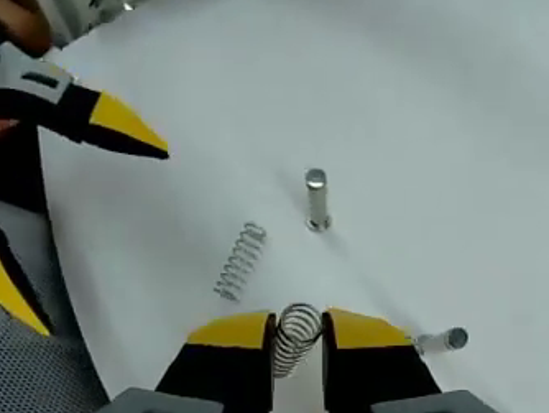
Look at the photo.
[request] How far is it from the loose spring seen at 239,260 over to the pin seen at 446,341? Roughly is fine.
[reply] 14 cm
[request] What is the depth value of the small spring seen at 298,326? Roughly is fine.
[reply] 12 cm
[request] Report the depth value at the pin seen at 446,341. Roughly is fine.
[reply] 14 cm
